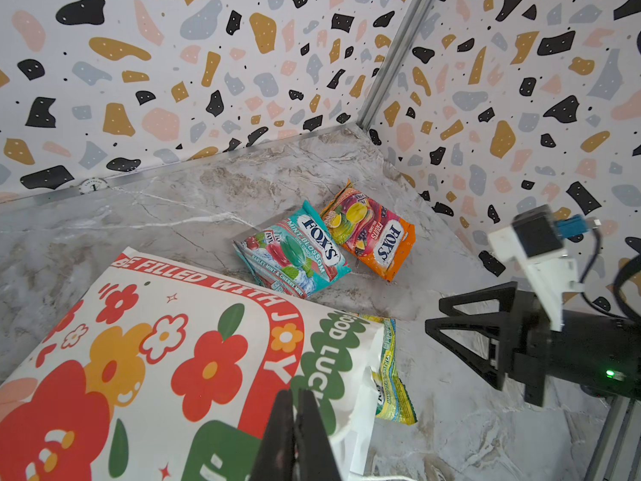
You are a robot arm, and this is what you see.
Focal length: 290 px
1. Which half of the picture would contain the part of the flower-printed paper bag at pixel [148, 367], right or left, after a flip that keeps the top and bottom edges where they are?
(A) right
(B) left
A
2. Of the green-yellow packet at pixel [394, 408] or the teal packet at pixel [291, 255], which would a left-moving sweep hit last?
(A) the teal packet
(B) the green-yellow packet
A
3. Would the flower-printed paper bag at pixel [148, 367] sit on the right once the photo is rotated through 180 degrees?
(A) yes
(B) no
A
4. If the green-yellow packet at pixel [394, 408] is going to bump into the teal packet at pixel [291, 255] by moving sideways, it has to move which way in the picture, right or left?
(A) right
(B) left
B
